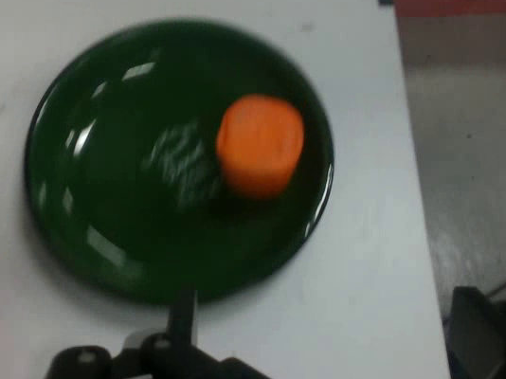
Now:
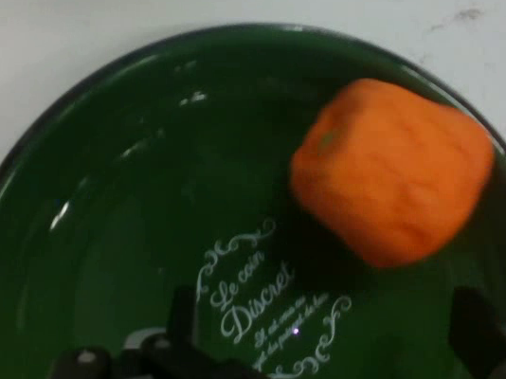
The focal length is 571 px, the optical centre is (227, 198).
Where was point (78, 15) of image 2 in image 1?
[98, 19]
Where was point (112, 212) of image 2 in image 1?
[110, 115]
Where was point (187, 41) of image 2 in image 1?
[154, 29]
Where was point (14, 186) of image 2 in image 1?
[60, 94]
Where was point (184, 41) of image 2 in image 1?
[153, 29]
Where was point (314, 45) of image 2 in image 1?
[220, 34]
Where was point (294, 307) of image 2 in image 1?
[203, 165]
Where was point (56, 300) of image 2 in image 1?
[77, 155]
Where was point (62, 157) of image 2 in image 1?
[85, 84]
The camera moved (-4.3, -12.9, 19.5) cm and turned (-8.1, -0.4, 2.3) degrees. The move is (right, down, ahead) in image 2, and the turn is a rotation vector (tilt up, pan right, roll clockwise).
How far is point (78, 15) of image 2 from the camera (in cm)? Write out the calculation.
In image 1: (98, 19)
Lens distortion: small
Without the rotation = (98, 19) rotated by (8.1, 0.4, -2.3) degrees = (86, -68)
Shift in y = -68 - 15 = -83 px
Pixels from centre = -68 - 198 = -266 px
Depth = (focal length * move down - pixels from centre * move ahead) / shift = (571 * (-12.9) - (-266) * 19.5) / (-83) = (-7365.9 - (-5187)) / (-83) = -2178.9 / (-83) = 26.3 cm
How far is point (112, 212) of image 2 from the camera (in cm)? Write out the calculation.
In image 1: (110, 115)
Lens distortion: small
Without the rotation = (110, 115) rotated by (8.1, 0.4, -2.3) degrees = (106, 35)
Shift in y = 35 - 212 = -177 px
Pixels from centre = 35 - 198 = -163 px
Depth = (focal length * move down - pixels from centre * move ahead) / shift = (571 * (-12.9) - (-163) * 19.5) / (-177) = (-7365.9 - (-3178.5)) / (-177) = -4187.4 / (-177) = 23.7 cm
